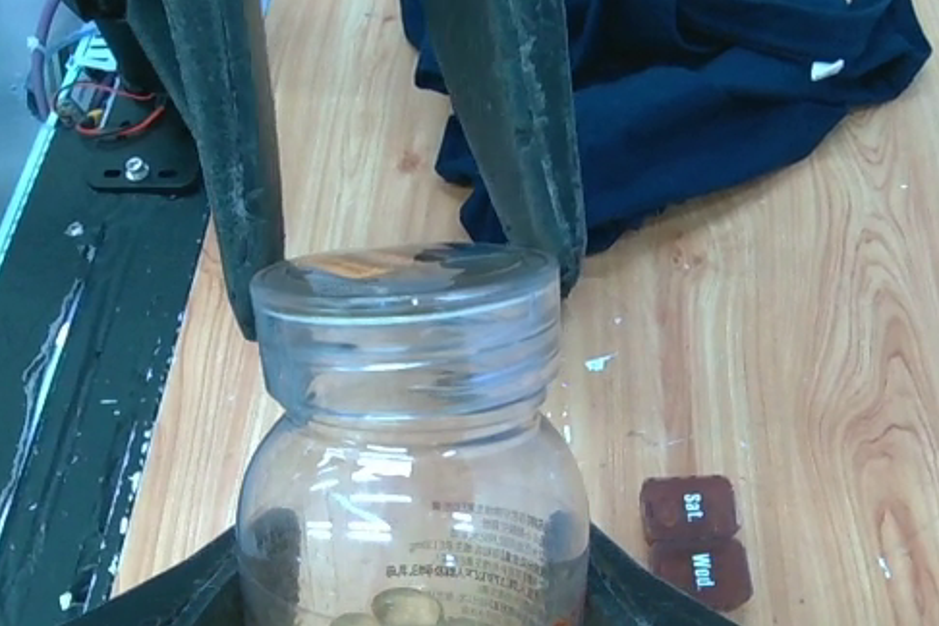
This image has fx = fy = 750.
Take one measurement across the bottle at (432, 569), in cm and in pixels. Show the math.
Physical size: about 4.7 cm
Opposite edges: (240, 569), (586, 569)
Size in the image = 586 - 240 = 346 px
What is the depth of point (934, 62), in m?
0.45
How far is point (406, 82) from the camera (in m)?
0.48
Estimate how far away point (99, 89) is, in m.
0.49
